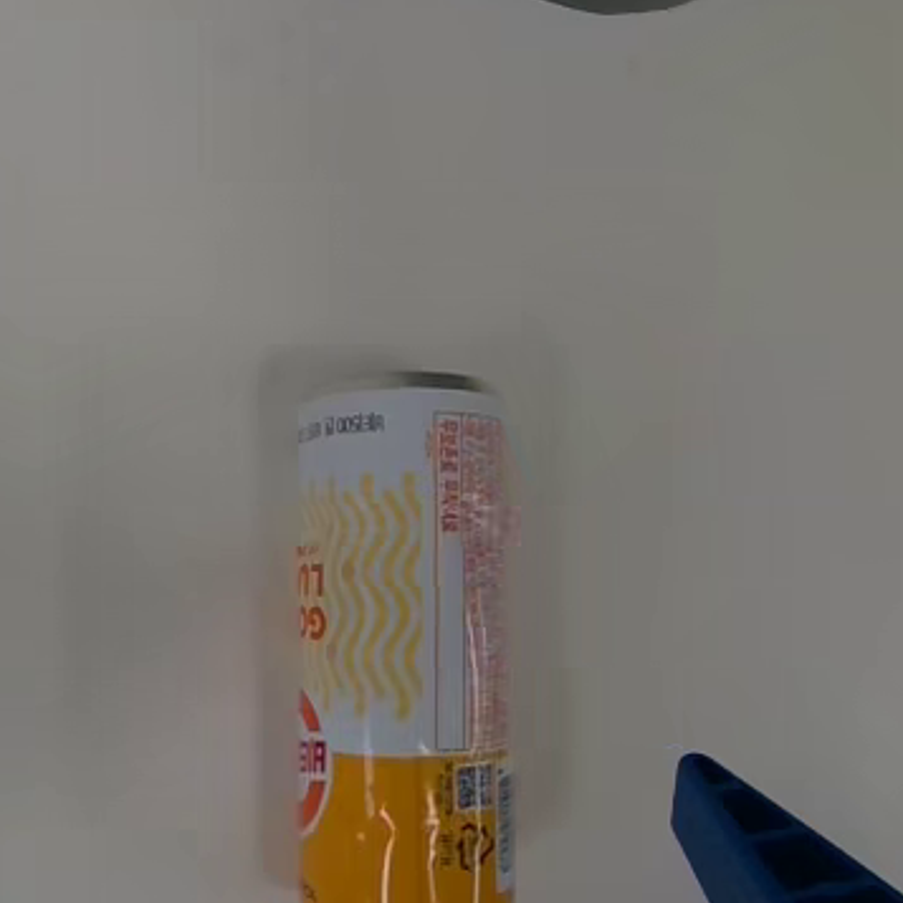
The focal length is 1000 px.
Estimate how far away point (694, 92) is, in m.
0.312
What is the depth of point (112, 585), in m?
0.258
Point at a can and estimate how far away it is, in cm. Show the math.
Pixel: (405, 777)
Edge pixels: (303, 666), (507, 664)
Size in pixels = √((507 − 303)² + (666 − 664)²) = 204 px
True size ≈ 4.8 cm
Distance from the camera = focal length × true size ÷ size in pixels = 1000 × 4.8 ÷ 204 = 23.5 cm
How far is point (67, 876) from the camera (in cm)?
25.1
